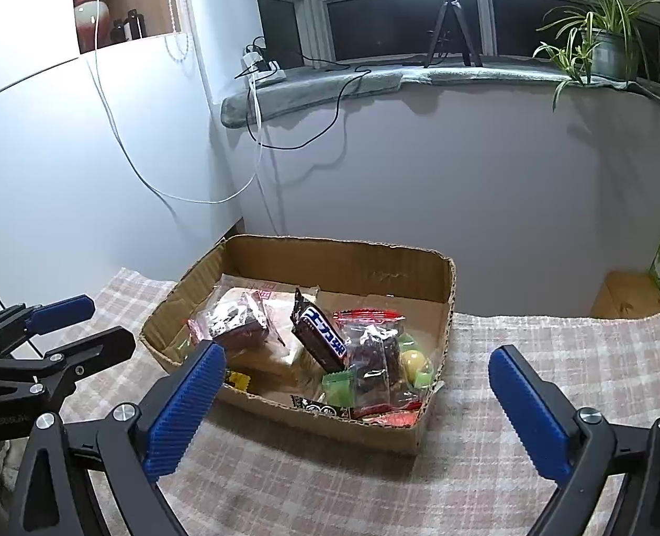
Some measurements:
Measured from the camera, point <222, 265> is 36.7 cm away.
Point <369, 104> lies at roughly 57.0 cm from the camera.
In the real scene, point <369, 104> and point <306, 194> are separated by 26.7 cm, point to point.
The photo places point <236, 243> at a depth of 36.7 cm.
A straight line from point <609, 213> to point <236, 243> would be 73.3 cm long.
The depth of point <548, 247> exceeds that of point <554, 102> by 23.7 cm.
